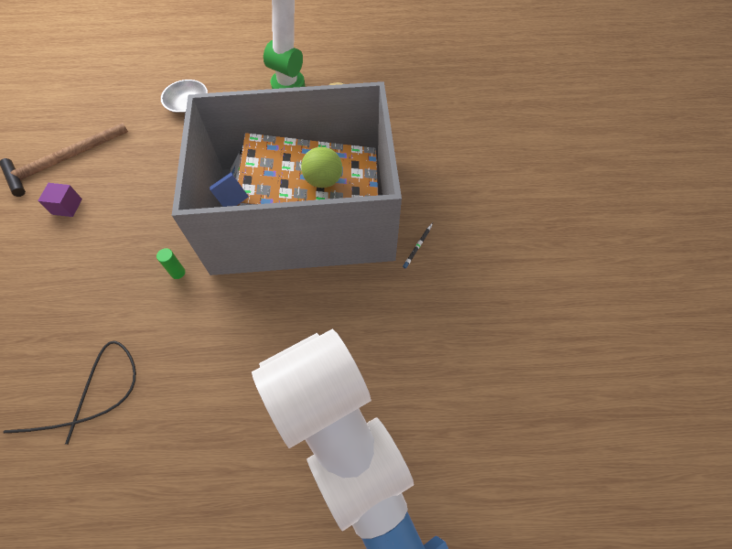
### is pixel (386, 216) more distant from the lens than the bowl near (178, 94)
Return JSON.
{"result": false}

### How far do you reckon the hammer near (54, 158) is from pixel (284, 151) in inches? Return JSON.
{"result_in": 23.6}

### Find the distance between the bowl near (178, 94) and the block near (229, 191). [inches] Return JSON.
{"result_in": 22.8}

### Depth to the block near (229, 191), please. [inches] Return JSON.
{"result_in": 33.5}

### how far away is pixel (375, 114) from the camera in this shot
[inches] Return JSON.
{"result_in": 40.4}

